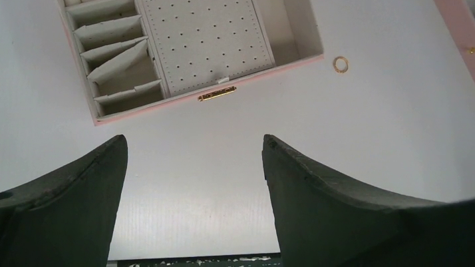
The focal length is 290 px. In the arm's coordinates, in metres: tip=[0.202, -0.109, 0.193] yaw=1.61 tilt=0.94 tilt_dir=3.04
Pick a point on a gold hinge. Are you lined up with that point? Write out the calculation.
Gold hinge: pixel (229, 90)
Spot straight below the gripper: (166, 130)
Error right in the picture ~ 0.055 m
Error up in the picture ~ 0.040 m
Picture right, in the arm's axes = (cos(yaw), sin(yaw)) = (cos(1.61), sin(1.61)) = (-0.039, 0.999)
Picture up, in the arm's axes = (-sin(yaw), cos(yaw)) = (-0.999, -0.039)
Move = error right * picture right + error up * picture up = 0.055 * (-0.039, 0.999) + 0.040 * (-0.999, -0.039) = (-0.042, 0.053) m
Goal = tip + move = (0.202, -0.109) + (-0.042, 0.053) = (0.160, -0.056) m
Distance to move = sqrt((-0.042)**2 + 0.053**2) = 0.068 m
Lined up (within 0.02 m)? 0.068 >= 0.02, so no
